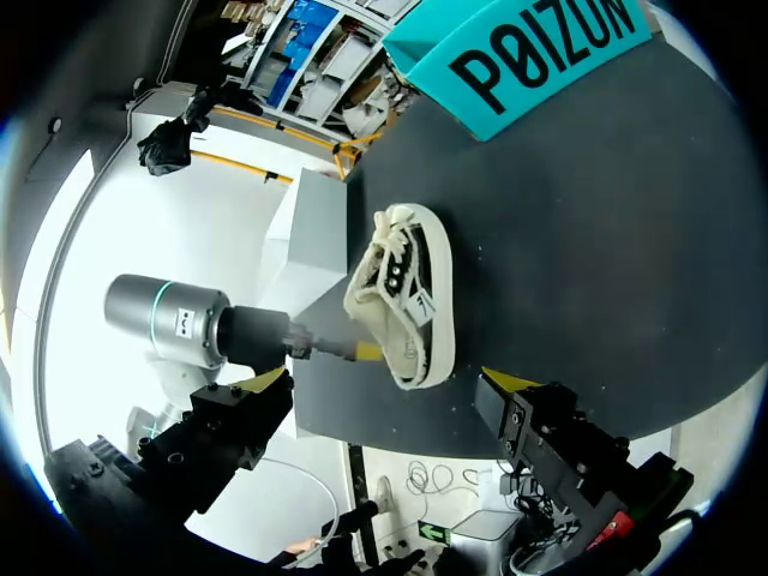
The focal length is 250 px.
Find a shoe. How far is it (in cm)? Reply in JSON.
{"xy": [401, 287], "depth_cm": 29.0}
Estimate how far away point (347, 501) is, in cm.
137.9
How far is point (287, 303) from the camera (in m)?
0.676
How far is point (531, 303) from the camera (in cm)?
22.9
